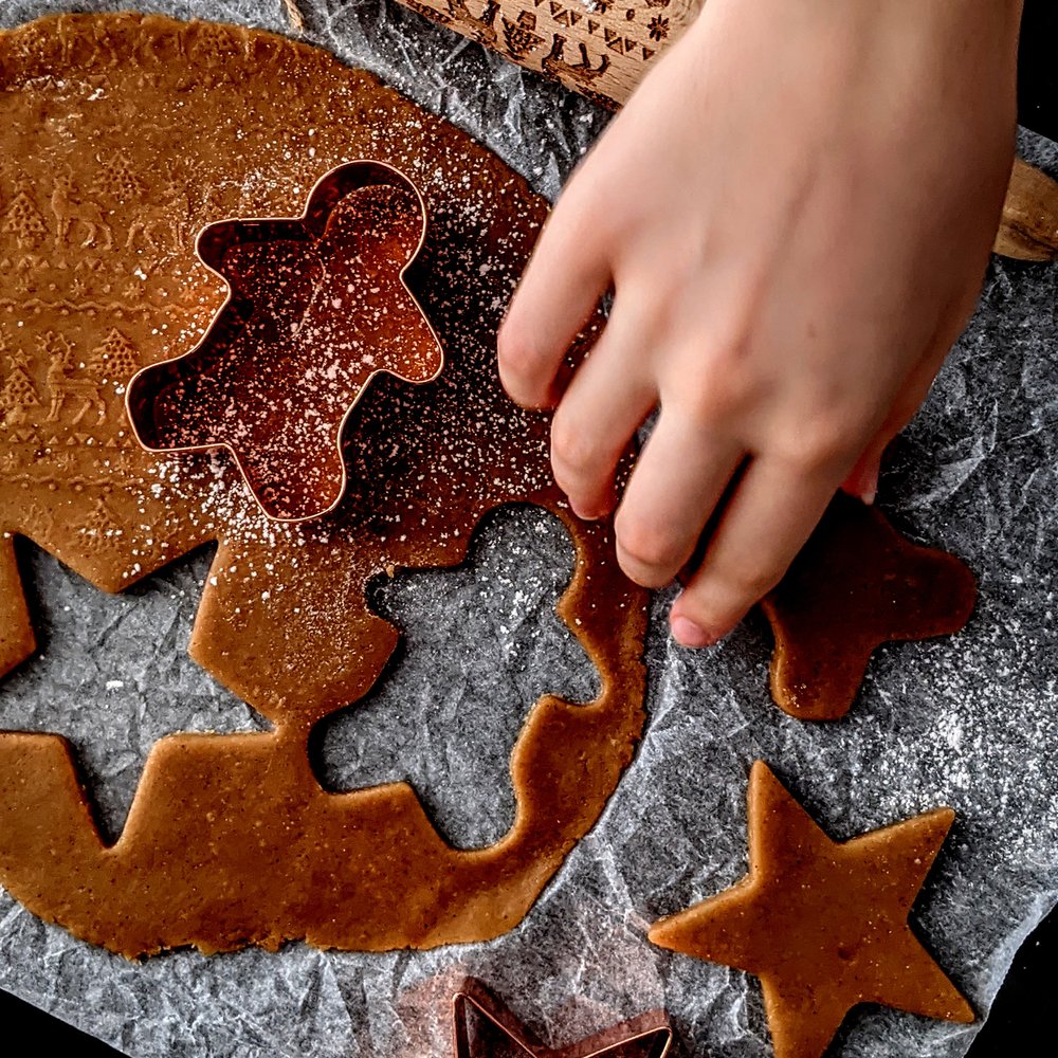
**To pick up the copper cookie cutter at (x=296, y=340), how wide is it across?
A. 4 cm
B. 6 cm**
B. 6 cm

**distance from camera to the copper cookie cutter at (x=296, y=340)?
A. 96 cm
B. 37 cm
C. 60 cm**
B. 37 cm

